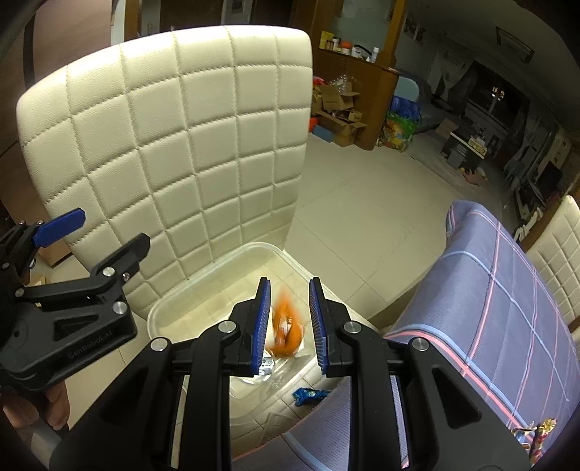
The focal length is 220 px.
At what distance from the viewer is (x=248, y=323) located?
0.08m

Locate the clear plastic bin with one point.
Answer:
(217, 269)

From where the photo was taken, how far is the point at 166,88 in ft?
0.56

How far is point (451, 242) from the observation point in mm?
325

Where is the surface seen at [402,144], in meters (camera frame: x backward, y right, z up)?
(-2.135, 1.260, 0.981)

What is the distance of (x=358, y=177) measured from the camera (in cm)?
168.1

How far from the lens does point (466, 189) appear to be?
2.01 metres

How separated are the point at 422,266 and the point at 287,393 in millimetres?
1195

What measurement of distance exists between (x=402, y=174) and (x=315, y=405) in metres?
2.02

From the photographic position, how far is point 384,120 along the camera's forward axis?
184.7 cm

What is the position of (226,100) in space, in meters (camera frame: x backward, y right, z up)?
(-0.228, -0.076, 0.158)

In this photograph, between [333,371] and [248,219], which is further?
[248,219]

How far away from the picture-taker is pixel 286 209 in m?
0.44

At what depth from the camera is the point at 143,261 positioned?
266 mm

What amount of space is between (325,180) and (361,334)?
5.236 feet

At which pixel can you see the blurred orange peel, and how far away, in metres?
[286, 331], 0.351 metres

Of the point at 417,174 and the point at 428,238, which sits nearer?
the point at 428,238

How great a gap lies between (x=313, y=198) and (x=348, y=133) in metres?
0.90

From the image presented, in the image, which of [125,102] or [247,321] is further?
[125,102]
